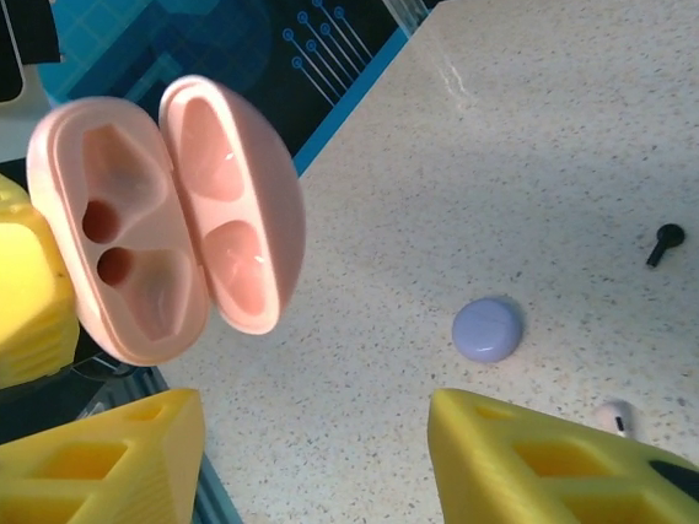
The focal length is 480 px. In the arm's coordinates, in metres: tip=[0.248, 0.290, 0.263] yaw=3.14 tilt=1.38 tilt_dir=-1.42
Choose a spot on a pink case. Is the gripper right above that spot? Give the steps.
Pink case: pixel (160, 223)
Going straight down, the gripper lands: below the image
Error right in the image ≈ -0.003 m
Error up in the image ≈ 0.019 m
Image right, in the arm's axes = (cos(yaw), sin(yaw)) = (cos(3.14), sin(3.14)) = (-1.000, 0.002)
Image up, in the arm's axes = (-sin(yaw), cos(yaw)) = (-0.002, -1.000)
Move = error right · image right + error up · image up = -0.003 · (-1.000, 0.002) + 0.019 · (-0.002, -1.000) = (0.003, -0.019) m
Goal = tip + move = (0.248, 0.290) + (0.003, -0.019) = (0.251, 0.271) m
Distance to move = √(0.003² + (-0.019)²) = 0.019 m
Lined up (within 0.02 m)? 0.019 < 0.02, so yes
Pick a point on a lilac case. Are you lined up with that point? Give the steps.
Lilac case: pixel (487, 328)
Going straight down, the gripper lands: below the image
Error right in the image ≈ -0.016 m
Error up in the image ≈ 0.172 m
Image right, in the arm's axes = (cos(yaw), sin(yaw)) = (cos(3.14), sin(3.14)) = (-1.000, 0.002)
Image up, in the arm's axes = (-sin(yaw), cos(yaw)) = (-0.002, -1.000)
Move = error right · image right + error up · image up = -0.016 · (-1.000, 0.002) + 0.172 · (-0.002, -1.000) = (0.016, -0.172) m
Goal = tip + move = (0.248, 0.290) + (0.016, -0.172) = (0.264, 0.118) m
Distance to move = √(0.016² + (-0.172)²) = 0.173 m
Lined up (within 0.02 m)? 0.173 ≥ 0.02, so no
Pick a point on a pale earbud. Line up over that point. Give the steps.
Pale earbud: pixel (616, 417)
Going straight down, the gripper lands: below the image
Error right in the image ≈ 0.033 m
Error up in the image ≈ 0.089 m
Image right, in the arm's axes = (cos(yaw), sin(yaw)) = (cos(3.14), sin(3.14)) = (-1.000, 0.002)
Image up, in the arm's axes = (-sin(yaw), cos(yaw)) = (-0.002, -1.000)
Move = error right · image right + error up · image up = 0.033 · (-1.000, 0.002) + 0.089 · (-0.002, -1.000) = (-0.033, -0.089) m
Goal = tip + move = (0.248, 0.290) + (-0.033, -0.089) = (0.215, 0.201) m
Distance to move = √((-0.033)² + (-0.089)²) = 0.095 m
Lined up before the move (within 0.02 m)? 0.095 ≥ 0.02, so no
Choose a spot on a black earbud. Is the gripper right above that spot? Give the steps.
Black earbud: pixel (665, 243)
Going straight down, the gripper lands: below the image
Error right in the image ≈ 0.109 m
Error up in the image ≈ 0.186 m
Image right, in the arm's axes = (cos(yaw), sin(yaw)) = (cos(3.14), sin(3.14)) = (-1.000, 0.002)
Image up, in the arm's axes = (-sin(yaw), cos(yaw)) = (-0.002, -1.000)
Move = error right · image right + error up · image up = 0.109 · (-1.000, 0.002) + 0.186 · (-0.002, -1.000) = (-0.109, -0.186) m
Goal = tip + move = (0.248, 0.290) + (-0.109, -0.186) = (0.139, 0.104) m
Distance to move = √((-0.109)² + (-0.186)²) = 0.216 m
Lined up (within 0.02 m)? 0.216 ≥ 0.02, so no
